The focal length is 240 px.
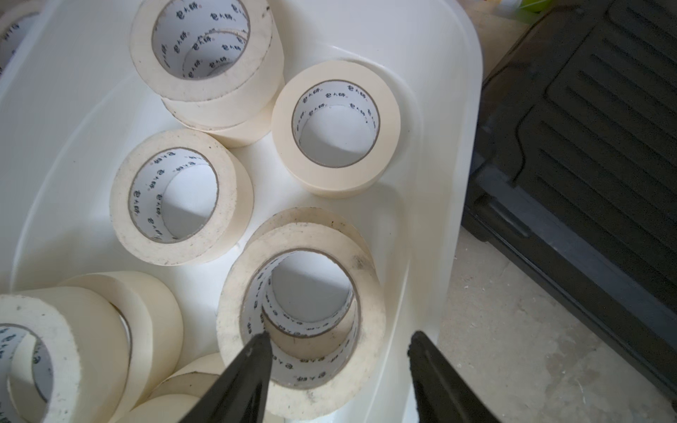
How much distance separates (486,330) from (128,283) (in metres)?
0.320

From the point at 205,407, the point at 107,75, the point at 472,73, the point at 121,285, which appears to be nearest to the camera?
the point at 205,407

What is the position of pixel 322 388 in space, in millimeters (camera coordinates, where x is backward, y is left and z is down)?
(-150, 9, 105)

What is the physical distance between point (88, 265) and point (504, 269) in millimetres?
407

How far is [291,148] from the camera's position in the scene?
211 mm

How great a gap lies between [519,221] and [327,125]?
0.187 meters

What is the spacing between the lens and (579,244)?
0.161 m

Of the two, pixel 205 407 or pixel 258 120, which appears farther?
pixel 258 120

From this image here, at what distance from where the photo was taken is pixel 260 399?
0.086 meters

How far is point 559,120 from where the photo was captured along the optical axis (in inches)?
6.79

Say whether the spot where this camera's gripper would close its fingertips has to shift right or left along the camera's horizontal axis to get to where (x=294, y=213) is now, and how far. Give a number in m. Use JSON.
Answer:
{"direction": "left", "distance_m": 0.036}

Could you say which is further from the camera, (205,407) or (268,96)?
(268,96)

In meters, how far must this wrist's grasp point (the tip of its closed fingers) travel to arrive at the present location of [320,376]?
0.081

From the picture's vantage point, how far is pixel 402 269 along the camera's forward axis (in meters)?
0.201

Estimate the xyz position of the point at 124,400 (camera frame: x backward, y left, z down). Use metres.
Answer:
(-0.183, 0.164, 0.136)

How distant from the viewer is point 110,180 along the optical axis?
9.42 inches

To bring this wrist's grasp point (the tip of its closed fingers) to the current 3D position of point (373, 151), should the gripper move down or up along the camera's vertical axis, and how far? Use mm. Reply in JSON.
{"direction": "up", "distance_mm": 100}

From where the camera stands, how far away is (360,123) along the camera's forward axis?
25.3 centimetres

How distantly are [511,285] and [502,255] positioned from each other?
0.091 feet

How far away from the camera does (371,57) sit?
9.54 inches

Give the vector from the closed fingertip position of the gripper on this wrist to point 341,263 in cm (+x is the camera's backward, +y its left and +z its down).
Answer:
(-6.5, -0.3, -1.7)

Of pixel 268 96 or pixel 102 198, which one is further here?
pixel 102 198

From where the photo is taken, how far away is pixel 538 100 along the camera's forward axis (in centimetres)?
17.6

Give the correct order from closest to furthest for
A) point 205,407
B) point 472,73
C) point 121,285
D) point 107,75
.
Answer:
point 205,407, point 472,73, point 121,285, point 107,75

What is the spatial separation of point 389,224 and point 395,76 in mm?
142

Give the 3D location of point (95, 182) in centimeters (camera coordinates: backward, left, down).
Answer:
(-22.9, 23.3, -2.6)

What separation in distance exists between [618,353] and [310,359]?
0.272 metres
